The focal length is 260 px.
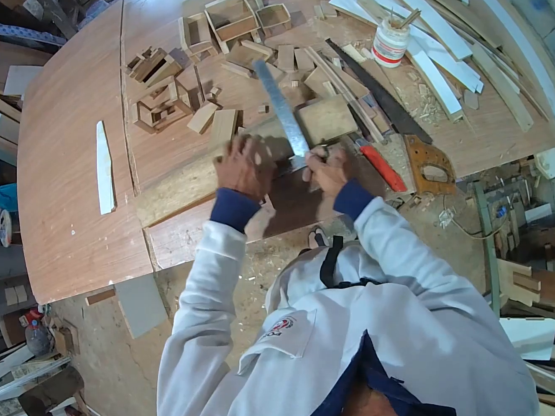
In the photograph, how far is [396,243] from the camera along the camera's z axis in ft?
1.152

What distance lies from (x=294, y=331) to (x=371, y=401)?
0.471ft

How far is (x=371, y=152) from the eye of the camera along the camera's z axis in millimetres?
522

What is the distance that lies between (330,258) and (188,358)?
0.292 m

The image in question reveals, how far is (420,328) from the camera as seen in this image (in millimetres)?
219

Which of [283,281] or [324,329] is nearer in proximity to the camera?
[324,329]

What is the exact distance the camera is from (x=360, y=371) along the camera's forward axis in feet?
0.588

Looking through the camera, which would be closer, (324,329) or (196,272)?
(324,329)

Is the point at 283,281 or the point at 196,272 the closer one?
the point at 196,272

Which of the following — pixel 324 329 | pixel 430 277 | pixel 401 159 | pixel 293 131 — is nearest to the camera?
pixel 324 329

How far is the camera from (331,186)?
1.333 ft

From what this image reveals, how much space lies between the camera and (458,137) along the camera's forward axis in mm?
506

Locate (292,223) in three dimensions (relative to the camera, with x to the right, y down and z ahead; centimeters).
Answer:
(3.2, 3.4, 56.0)

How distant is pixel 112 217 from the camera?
0.628 metres

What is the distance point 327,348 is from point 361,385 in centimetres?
7.2

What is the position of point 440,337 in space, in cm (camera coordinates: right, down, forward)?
(16.8, 12.5, 19.7)

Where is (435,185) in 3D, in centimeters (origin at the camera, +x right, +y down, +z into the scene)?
(35.2, -5.7, 49.5)

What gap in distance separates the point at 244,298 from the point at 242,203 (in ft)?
3.437

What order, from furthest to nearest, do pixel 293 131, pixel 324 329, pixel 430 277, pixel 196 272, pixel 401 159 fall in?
pixel 401 159 → pixel 293 131 → pixel 196 272 → pixel 430 277 → pixel 324 329

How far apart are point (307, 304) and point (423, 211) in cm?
115.8

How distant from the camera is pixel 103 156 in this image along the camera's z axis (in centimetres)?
64.3

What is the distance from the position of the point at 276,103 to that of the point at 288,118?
0.138 ft

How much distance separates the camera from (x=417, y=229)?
1231 millimetres
